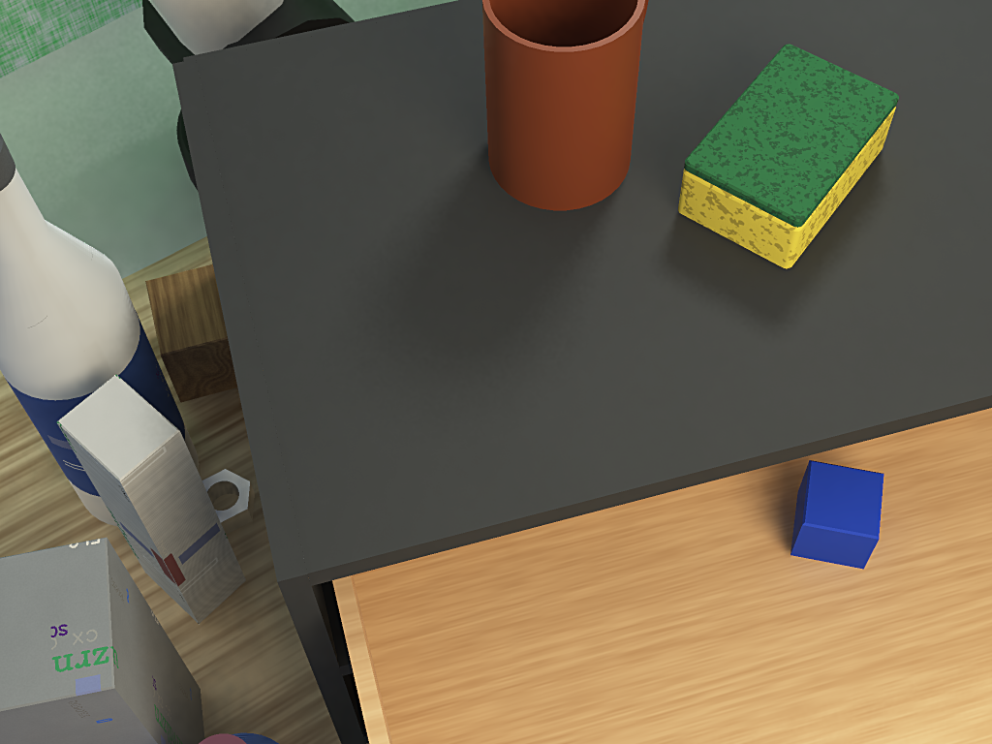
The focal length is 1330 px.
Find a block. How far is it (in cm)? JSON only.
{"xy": [837, 514], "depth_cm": 63.6}
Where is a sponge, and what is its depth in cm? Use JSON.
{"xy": [786, 154], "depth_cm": 61.7}
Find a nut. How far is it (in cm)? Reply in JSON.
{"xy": [232, 486], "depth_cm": 82.1}
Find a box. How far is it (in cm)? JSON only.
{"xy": [154, 495], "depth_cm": 66.4}
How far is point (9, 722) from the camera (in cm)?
56.4
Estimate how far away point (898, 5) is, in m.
0.722
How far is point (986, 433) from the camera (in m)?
0.699
